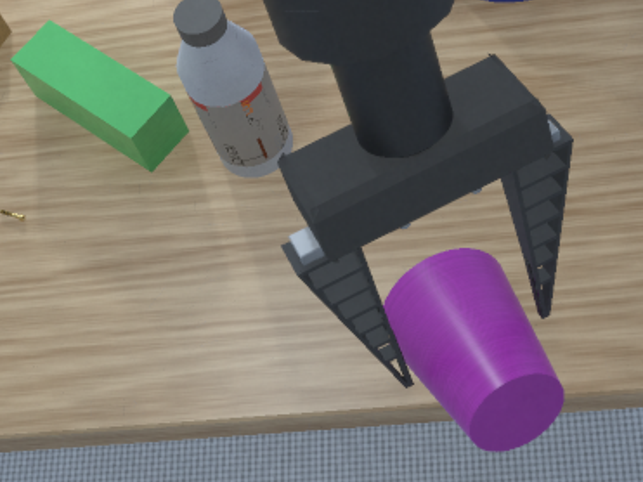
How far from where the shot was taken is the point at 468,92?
0.528 m

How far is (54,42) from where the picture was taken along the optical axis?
0.900 metres

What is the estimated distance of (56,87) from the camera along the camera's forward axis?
0.880m

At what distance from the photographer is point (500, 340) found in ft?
1.950

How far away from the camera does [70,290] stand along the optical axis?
85.5cm

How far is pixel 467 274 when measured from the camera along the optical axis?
62.4 cm

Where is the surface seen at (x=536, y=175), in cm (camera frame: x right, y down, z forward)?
(9.5, -2.9, 55.6)

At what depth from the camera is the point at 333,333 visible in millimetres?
803

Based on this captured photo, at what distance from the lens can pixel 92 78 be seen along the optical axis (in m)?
0.878

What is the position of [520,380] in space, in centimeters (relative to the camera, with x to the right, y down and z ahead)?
(9.2, 6.5, 58.1)

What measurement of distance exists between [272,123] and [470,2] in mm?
182

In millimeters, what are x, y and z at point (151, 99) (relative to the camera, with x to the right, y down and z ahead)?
(-115, -96, 860)

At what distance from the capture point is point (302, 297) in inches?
32.25
